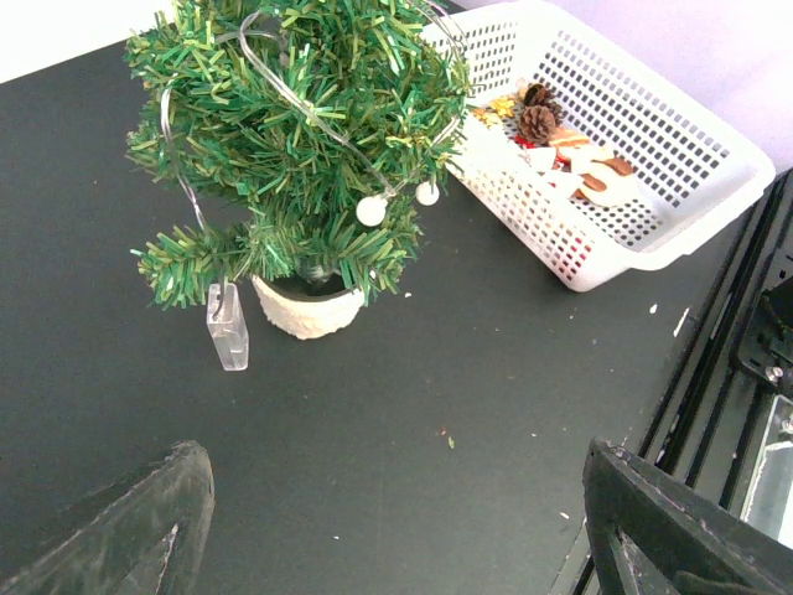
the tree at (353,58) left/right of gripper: Left
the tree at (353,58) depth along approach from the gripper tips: 0.163 m
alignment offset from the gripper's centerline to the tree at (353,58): 0.021 m left and 0.075 m up
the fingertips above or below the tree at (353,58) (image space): Below
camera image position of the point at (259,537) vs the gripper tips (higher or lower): Lower
